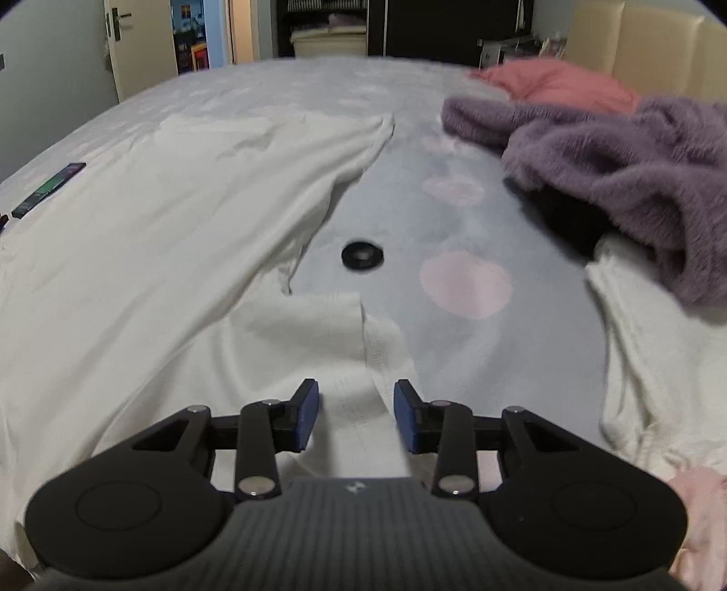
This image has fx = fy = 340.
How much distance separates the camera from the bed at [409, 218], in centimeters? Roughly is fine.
30 cm
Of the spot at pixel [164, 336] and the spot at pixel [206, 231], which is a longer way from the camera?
the spot at pixel [206, 231]
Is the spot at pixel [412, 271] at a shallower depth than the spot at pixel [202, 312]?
nope
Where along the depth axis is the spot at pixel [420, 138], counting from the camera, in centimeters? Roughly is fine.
45 cm
